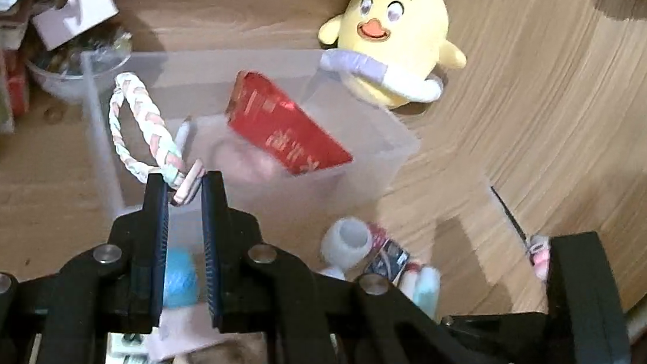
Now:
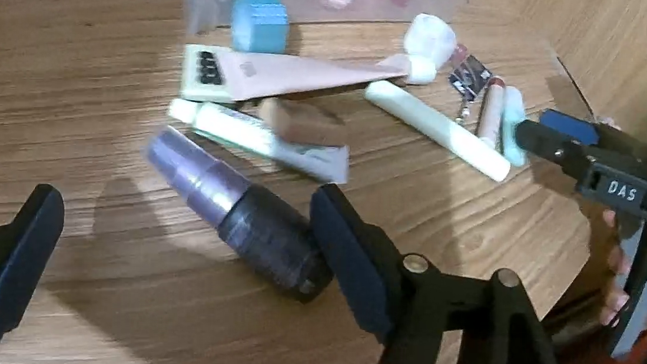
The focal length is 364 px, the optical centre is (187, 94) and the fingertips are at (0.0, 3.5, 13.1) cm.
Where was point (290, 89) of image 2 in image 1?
[198, 345]
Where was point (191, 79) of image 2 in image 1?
[117, 341]
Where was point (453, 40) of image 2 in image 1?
[367, 241]
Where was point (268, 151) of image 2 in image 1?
out of view
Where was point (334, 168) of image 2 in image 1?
out of view
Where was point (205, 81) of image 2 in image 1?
[128, 342]
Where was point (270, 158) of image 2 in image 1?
out of view
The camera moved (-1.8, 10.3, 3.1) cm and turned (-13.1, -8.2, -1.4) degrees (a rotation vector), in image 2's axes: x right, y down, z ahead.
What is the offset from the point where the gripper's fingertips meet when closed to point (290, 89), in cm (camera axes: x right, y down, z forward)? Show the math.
Match in image 1: (198, 345)
Lens distortion: too large to triangulate
Depth by eye ≈ 16.4 cm
Right of the camera ≈ 4.8 cm
Down from the camera ≈ -0.2 cm
From the fingertips = (right, down, depth) − fingertips = (4.8, -0.2, 16.4) − (0.0, 3.5, 13.1) = (4.8, -3.7, 3.3) cm
Between the fingers? no
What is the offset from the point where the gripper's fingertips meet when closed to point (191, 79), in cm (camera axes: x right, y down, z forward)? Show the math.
Match in image 1: (117, 341)
Lens distortion: too large to triangulate
Depth by eye ≈ 17.0 cm
Right of the camera = (x − centre x) × depth ÷ focal length = (191 − 187) × 17.0 ÷ 364 = 0.2 cm
Down from the camera = (y − centre y) × depth ÷ focal length = (79 − 94) × 17.0 ÷ 364 = -0.7 cm
From the fingertips = (right, down, depth) − fingertips = (0.2, -0.7, 17.0) − (0.0, 3.5, 13.1) = (0.2, -4.2, 3.9) cm
Between the fingers? no
